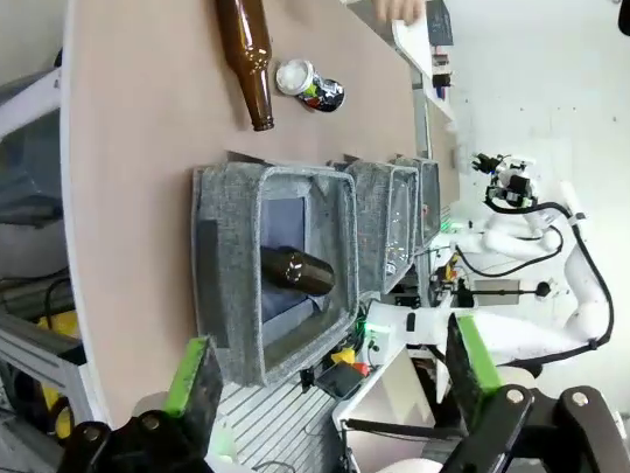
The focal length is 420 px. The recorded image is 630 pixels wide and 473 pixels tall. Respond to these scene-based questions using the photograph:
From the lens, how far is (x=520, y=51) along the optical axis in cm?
316.4

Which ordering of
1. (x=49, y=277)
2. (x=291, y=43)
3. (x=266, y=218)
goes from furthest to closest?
1. (x=49, y=277)
2. (x=291, y=43)
3. (x=266, y=218)

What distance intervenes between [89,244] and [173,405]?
0.256m

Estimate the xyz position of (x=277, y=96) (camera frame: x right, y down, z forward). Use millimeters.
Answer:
(-53, -194, 564)

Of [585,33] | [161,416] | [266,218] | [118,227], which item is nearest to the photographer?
[161,416]

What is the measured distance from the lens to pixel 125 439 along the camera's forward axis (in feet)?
0.296

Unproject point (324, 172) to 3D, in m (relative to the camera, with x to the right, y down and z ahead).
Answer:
(0.012, -0.078, 0.508)

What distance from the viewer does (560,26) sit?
293.9 centimetres

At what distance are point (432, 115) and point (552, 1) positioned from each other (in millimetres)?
1822

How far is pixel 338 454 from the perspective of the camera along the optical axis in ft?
3.425

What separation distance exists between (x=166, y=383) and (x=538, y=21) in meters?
3.837

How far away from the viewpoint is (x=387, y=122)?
1.034m

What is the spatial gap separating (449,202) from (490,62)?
1.594m

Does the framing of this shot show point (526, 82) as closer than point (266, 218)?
No

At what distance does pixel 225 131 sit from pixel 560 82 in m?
3.595

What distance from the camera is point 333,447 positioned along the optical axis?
101.5cm

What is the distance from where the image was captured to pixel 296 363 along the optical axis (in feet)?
1.507

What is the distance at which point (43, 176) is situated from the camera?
70.9 cm

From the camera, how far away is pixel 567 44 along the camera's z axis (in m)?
2.962

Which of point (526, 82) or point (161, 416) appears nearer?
point (161, 416)

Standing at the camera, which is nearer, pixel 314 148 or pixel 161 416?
pixel 161 416

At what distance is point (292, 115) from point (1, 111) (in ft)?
1.533

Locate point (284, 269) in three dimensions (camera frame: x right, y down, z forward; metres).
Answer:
(-0.039, 0.041, 0.532)
